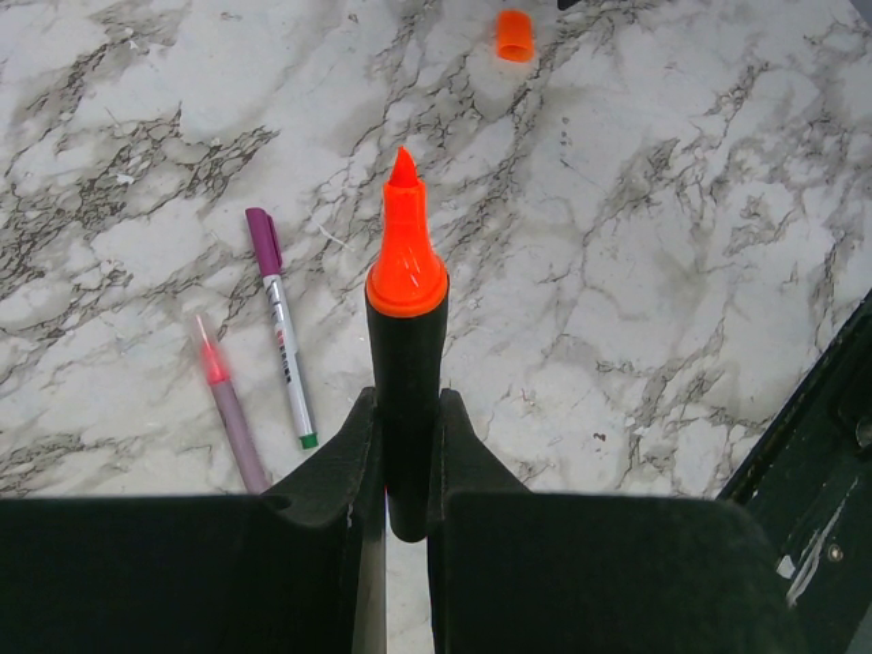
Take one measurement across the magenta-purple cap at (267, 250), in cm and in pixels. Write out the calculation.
Real size ≈ 3.9 cm
Edges: (257, 209), (273, 274)
Size in the image = sqrt((273 - 257)^2 + (274 - 209)^2) = 67 px
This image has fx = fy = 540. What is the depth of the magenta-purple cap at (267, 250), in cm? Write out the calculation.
Depth = focal length * real size / size in the image = 540 * 3.9 / 67 = 31.4 cm
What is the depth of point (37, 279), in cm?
27.9
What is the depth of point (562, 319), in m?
0.36
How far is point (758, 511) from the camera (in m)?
0.38
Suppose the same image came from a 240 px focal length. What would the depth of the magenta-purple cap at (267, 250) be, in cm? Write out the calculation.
Depth = focal length * real size / size in the image = 240 * 3.9 / 67 = 14.0 cm
